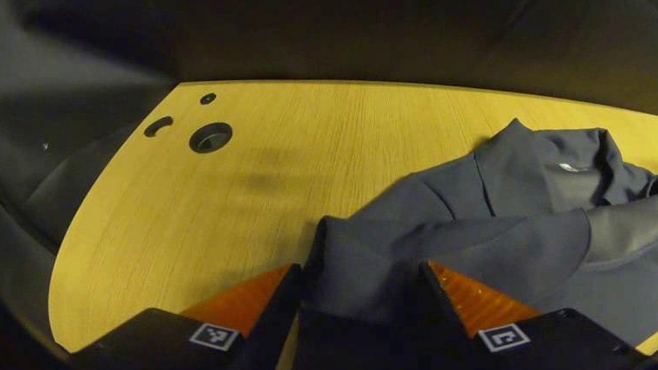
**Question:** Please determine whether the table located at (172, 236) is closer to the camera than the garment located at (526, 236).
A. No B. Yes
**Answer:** A. No

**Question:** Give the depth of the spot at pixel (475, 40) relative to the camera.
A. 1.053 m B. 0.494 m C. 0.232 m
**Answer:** C. 0.232 m

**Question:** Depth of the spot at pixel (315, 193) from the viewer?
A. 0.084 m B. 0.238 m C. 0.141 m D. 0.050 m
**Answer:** B. 0.238 m

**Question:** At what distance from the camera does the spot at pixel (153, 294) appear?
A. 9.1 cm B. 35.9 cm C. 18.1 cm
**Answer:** C. 18.1 cm

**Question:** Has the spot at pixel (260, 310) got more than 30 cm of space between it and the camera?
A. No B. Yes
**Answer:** A. No

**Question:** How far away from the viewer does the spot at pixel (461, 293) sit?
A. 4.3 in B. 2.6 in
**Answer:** A. 4.3 in

